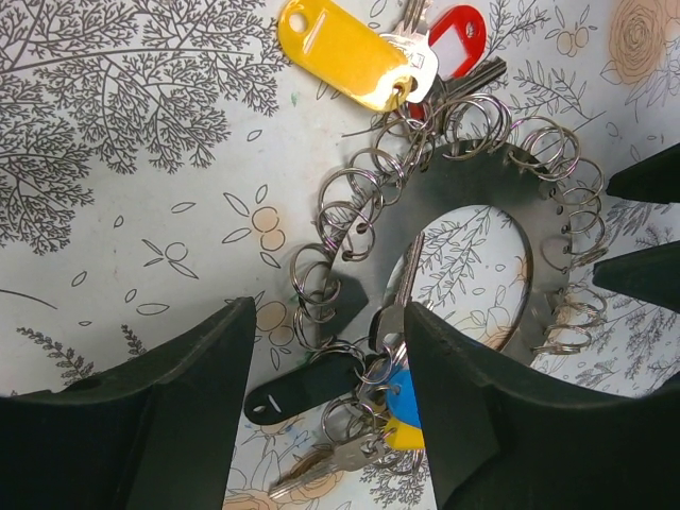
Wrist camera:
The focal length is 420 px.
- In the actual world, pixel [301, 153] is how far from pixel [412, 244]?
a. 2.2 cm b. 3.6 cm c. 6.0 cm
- c
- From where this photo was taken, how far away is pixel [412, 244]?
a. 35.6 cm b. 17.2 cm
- b
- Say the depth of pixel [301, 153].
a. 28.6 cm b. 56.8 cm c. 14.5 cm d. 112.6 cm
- c
